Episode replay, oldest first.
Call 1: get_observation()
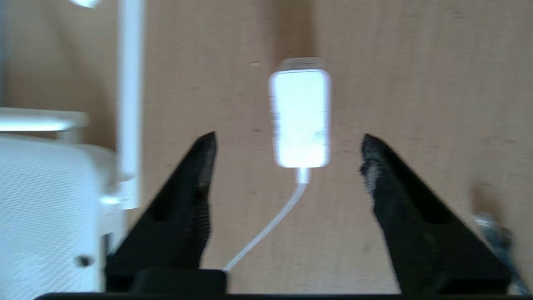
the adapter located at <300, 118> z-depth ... 6.0 inches
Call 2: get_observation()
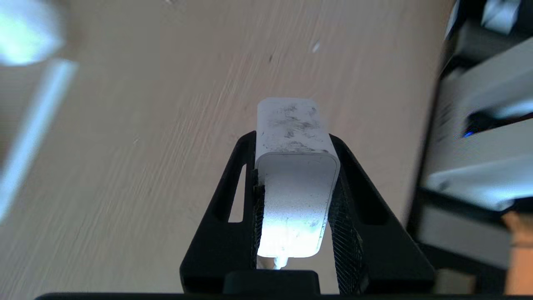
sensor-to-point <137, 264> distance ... 11.3 inches
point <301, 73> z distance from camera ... 10.2 inches
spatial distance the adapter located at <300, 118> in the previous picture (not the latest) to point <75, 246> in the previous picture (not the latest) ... 9.0 inches
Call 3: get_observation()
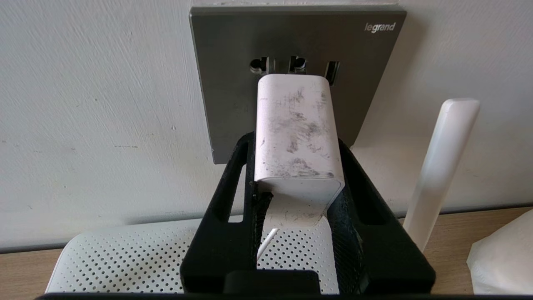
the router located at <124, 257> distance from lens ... 7.9 inches
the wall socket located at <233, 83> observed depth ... 5.0 inches
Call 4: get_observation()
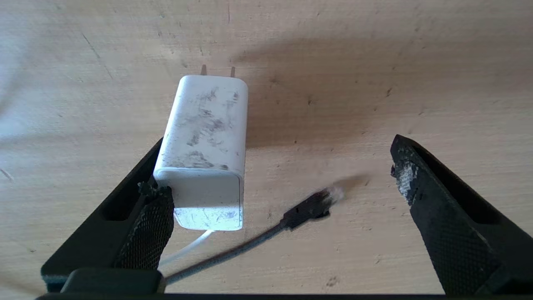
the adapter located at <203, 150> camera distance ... 3.4 inches
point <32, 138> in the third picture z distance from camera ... 6.0 inches
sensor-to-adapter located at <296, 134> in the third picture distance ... 3.9 inches
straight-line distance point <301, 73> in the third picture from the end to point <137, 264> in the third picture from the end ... 10.3 inches
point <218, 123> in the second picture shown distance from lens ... 10.4 inches
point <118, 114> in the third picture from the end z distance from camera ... 11.7 inches
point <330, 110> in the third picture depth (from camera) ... 4.2 inches
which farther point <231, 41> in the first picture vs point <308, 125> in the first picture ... Point <231, 41> in the first picture
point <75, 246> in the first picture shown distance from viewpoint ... 9.3 inches
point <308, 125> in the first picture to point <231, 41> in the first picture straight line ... 4.6 inches
